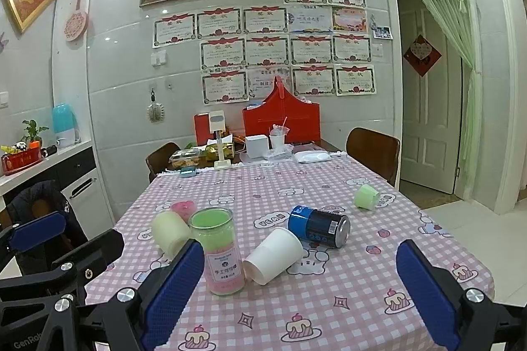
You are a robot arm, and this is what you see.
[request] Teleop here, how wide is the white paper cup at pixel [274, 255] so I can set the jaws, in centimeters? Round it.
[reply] The white paper cup at pixel [274, 255] has a width of 6 centimeters.
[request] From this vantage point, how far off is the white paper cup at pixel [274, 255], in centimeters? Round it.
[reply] The range from the camera to the white paper cup at pixel [274, 255] is 40 centimeters.
